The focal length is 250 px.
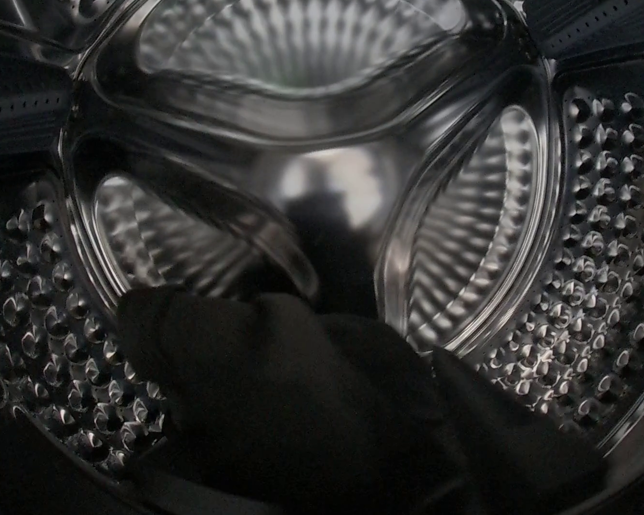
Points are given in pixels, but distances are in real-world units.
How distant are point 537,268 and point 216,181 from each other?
34.3 cm

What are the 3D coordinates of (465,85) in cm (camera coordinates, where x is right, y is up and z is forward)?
(11.3, 13.8, 15.0)

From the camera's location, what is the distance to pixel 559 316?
0.193m

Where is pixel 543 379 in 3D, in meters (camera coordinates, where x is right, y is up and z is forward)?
(0.215, -0.136, 0.184)

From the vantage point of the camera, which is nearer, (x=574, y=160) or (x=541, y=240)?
(x=574, y=160)

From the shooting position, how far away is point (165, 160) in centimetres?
16.7

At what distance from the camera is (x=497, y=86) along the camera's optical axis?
0.516 feet

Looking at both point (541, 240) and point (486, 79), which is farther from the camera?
point (541, 240)

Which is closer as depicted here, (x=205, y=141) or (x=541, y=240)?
(x=205, y=141)

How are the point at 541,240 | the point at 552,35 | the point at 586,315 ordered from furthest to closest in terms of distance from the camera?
the point at 541,240 > the point at 586,315 > the point at 552,35

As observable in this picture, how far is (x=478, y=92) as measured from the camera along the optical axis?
0.154 meters

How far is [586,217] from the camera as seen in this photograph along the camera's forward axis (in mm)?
169

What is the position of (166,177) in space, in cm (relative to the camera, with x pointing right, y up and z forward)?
(-12.1, 5.7, 17.4)

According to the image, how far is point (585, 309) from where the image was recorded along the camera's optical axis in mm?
166

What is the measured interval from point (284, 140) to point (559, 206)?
29.7 centimetres

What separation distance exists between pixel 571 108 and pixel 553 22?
4.26 inches

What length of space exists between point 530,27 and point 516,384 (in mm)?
366

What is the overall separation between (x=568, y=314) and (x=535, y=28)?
289 mm

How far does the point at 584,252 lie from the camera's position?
174 mm

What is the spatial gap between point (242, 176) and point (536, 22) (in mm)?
288

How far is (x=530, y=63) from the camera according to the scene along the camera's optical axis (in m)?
0.149

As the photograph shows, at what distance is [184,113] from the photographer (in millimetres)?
155

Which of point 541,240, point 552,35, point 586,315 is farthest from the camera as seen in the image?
point 541,240
